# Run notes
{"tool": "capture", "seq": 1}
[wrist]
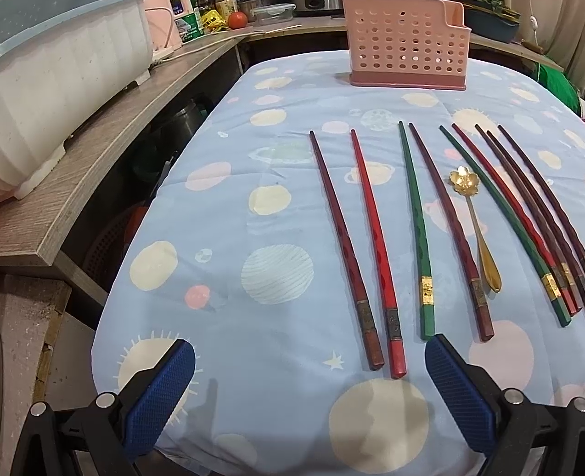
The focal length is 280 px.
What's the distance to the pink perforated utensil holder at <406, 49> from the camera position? Roughly 309 millimeters
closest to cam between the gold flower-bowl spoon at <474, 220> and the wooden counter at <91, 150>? The gold flower-bowl spoon
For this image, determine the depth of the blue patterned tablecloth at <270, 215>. Roughly 219 millimeters
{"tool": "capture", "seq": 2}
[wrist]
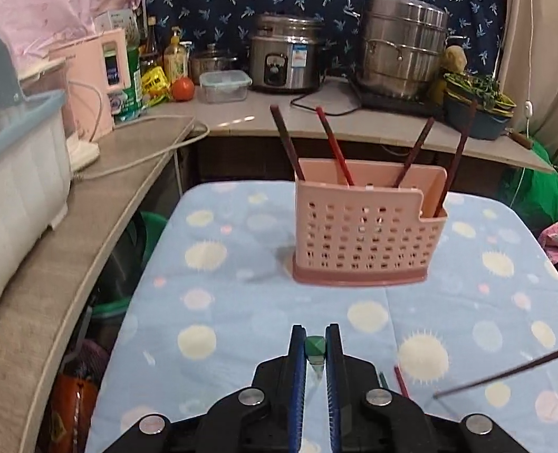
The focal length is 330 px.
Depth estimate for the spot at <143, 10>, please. Roughly 1026 millimeters
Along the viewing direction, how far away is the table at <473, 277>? Roughly 410 millimeters
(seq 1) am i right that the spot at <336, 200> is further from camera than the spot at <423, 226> Yes
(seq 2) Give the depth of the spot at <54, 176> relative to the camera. Roughly 355 millimeters
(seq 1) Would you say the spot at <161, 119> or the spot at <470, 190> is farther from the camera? The spot at <161, 119>
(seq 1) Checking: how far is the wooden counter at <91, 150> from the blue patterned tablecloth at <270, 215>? Roughly 217 millimeters
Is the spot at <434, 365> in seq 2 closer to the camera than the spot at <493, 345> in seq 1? No
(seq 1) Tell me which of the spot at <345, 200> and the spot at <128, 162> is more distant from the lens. The spot at <128, 162>
